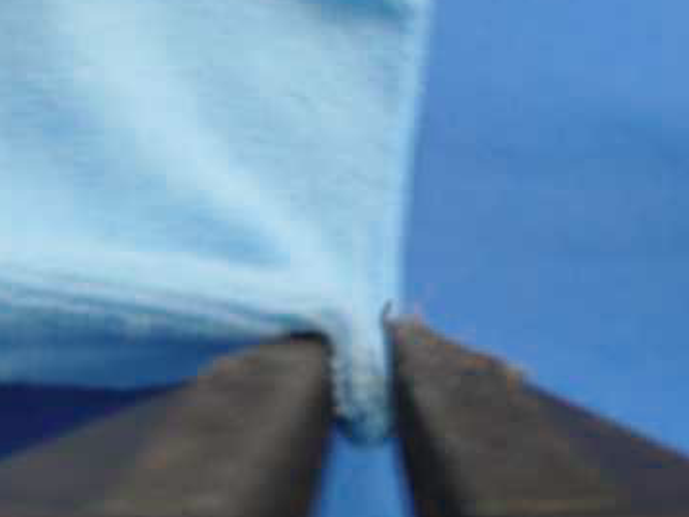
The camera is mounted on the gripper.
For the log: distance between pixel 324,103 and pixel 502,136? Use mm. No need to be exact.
37 millimeters
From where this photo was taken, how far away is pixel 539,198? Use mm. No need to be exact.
226 millimeters
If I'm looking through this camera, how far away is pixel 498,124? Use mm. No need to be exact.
231 millimeters
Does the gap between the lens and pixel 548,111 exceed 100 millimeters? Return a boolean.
true
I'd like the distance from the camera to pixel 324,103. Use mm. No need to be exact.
213 millimeters
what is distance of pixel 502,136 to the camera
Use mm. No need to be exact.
230 millimeters
